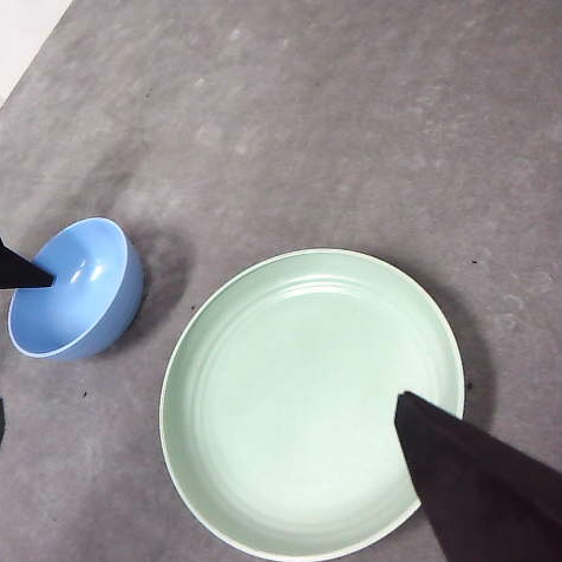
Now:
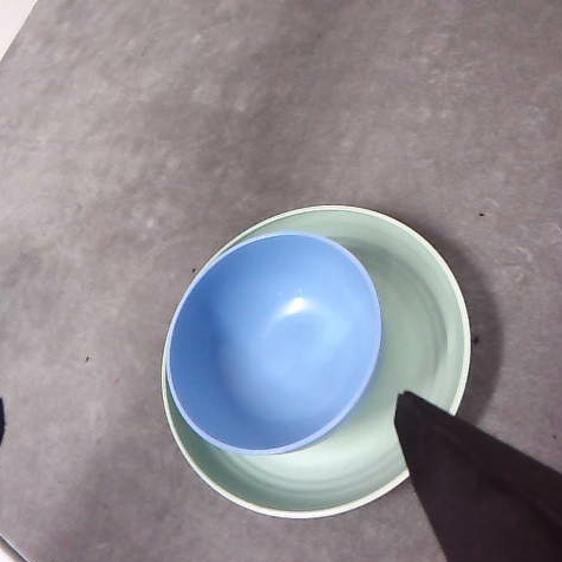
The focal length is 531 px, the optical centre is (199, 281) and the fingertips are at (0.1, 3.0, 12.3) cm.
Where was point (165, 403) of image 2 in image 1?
[163, 440]
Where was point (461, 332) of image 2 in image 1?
[455, 378]
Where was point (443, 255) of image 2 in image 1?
[437, 301]
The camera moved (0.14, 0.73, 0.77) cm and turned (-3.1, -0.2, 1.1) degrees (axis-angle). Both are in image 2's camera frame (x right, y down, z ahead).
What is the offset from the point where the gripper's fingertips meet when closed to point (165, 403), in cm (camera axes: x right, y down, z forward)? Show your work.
Same point in image 1: (163, 440)
Lens distortion: small
Without the rotation = (163, 440) rotated by (3.1, 0.2, -1.1) degrees = (168, 410)
Parallax in y = 410 − 403 = 7 px, too small to triangulate
Depth by eye ≈ 36.6 cm
Right of the camera = (x − centre x) × depth ÷ focal length = (165 − 199) × 36.6 ÷ 531 = -2.3 cm
Down from the camera = (y − centre y) × depth ÷ focal length = (403 − 281) × 36.6 ÷ 531 = 8.4 cm
From the fingertips = (right, down, depth) − fingertips = (-2.3, 8.4, 36.6) − (0.1, 3.0, 12.3) = (-2.4, 5.4, 24.3) cm
Between the fingers? no
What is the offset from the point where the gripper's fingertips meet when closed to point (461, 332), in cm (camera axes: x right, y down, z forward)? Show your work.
Same point in image 1: (455, 378)
Lens distortion: small
Without the rotation = (455, 378) rotated by (3.1, 0.2, -1.1) degrees = (457, 344)
Parallax in y = 344 − 332 = 12 px
Pixels from centre = 344 − 281 = 63 px
Depth = (focal length × move down − pixels from centre × move ahead) ÷ parallax = (531 × 0.73 − 63 × 0.77) ÷ 12 = (387.63 − 48.51) ÷ 12 = 339.12 ÷ 12 = 28.3 cm
Right of the camera ≈ 13.8 cm
Down from the camera ≈ 2.7 cm
From the fingertips = (right, down, depth) − fingertips = (13.8, 2.7, 28.3) − (0.1, 3.0, 12.3) = (13.7, -0.3, 16.0) cm
Between the fingers? no
